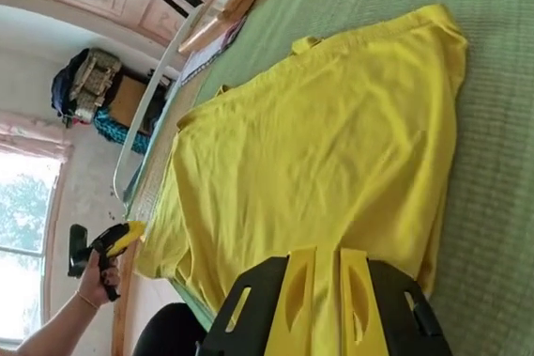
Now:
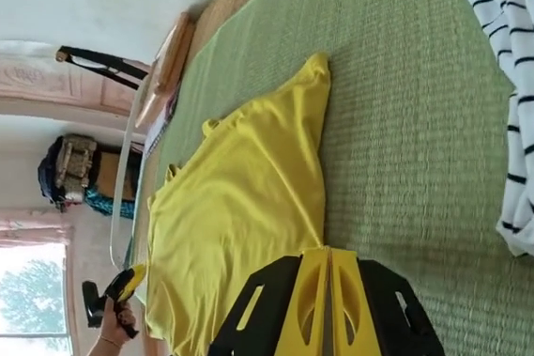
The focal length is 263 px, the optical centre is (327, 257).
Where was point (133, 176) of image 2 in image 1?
[152, 110]
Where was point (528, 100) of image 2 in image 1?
out of view
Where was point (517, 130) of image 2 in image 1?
out of view
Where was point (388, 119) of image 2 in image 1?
out of view
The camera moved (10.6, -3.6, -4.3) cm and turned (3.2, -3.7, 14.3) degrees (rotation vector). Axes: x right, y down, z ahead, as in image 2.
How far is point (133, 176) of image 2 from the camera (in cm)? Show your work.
Match in image 1: (152, 110)
Lens distortion: too large to triangulate
Estimated depth ≈ 189.9 cm
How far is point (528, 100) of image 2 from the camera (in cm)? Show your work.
Match in image 1: out of view, so can't triangulate
Estimated depth ≈ 8.7 cm
